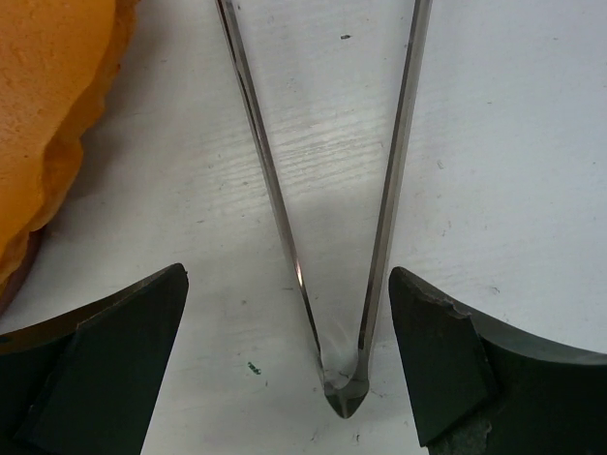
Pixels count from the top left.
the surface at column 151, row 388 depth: 0.119 metres
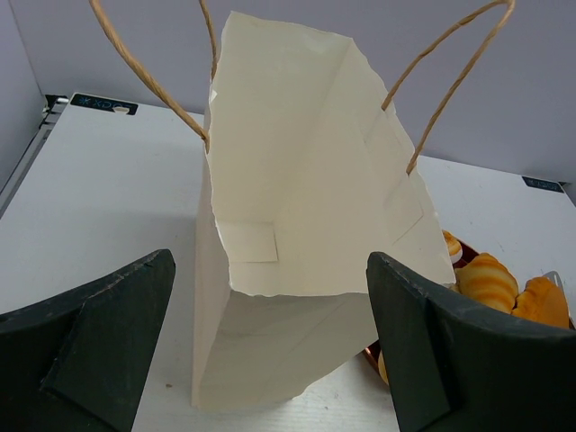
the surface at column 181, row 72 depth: 0.624 metres
